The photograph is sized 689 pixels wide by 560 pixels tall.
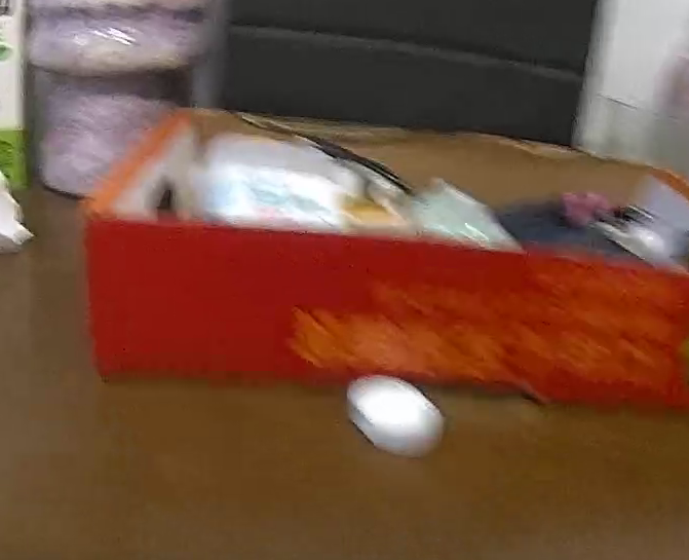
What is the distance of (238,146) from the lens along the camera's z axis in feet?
1.14

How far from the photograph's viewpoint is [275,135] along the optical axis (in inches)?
18.77

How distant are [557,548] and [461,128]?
0.34m

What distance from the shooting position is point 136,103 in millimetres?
516

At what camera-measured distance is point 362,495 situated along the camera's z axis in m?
0.25

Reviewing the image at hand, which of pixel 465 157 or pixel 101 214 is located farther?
pixel 465 157

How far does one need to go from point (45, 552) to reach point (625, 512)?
19.7cm

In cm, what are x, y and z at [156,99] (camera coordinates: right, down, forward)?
(-13.3, -13.0, 52.4)

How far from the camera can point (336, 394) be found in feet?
1.01

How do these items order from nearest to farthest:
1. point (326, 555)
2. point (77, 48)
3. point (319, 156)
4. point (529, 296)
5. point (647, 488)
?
1. point (326, 555)
2. point (647, 488)
3. point (529, 296)
4. point (319, 156)
5. point (77, 48)

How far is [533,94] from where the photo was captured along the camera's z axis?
502 mm

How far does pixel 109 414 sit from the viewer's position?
0.28 meters

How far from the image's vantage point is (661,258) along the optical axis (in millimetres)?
456

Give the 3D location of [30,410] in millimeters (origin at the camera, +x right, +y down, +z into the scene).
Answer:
(-124, 46, 281)

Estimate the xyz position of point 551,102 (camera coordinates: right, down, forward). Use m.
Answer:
(0.137, -0.124, 0.503)

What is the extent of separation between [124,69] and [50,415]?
289mm

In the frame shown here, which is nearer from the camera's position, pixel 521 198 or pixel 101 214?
pixel 101 214

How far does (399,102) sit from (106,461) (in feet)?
1.09

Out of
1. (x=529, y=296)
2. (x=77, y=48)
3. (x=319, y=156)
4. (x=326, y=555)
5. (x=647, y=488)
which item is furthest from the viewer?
(x=77, y=48)

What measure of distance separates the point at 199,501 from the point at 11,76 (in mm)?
406

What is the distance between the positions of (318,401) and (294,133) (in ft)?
0.74

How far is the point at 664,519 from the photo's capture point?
250mm

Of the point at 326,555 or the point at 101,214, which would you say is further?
the point at 101,214
